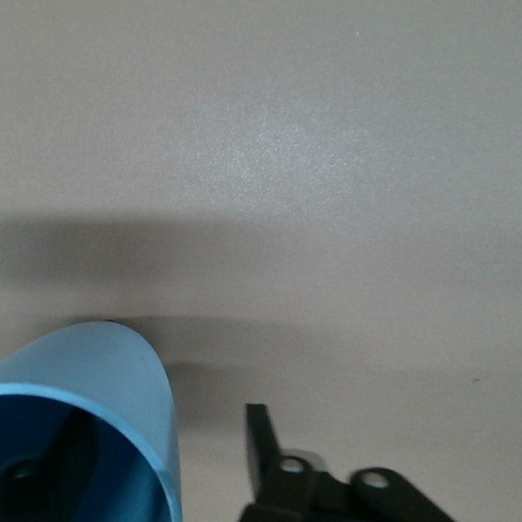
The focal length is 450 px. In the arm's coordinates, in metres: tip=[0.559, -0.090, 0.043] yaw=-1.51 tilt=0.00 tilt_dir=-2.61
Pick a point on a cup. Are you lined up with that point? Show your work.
Cup: pixel (98, 383)
Where the gripper would land: (169, 426)
Error right in the picture: about -0.018 m
Error up in the picture: about 0.028 m
Picture right, in the arm's axes = (cos(yaw), sin(yaw)) = (cos(-1.51), sin(-1.51)) = (0.061, -0.998)
Picture up, in the arm's axes = (-sin(yaw), cos(yaw)) = (0.998, 0.061)
Move = error right * picture right + error up * picture up = -0.018 * (0.061, -0.998) + 0.028 * (0.998, 0.061) = (0.027, 0.020) m
Goal = tip + move = (0.559, -0.090) + (0.027, 0.020) = (0.586, -0.070) m
Length of the move = sqrt(0.027^2 + 0.020^2) = 0.034 m
Lined up (within 0.02 m)? 0.034 >= 0.02, so no
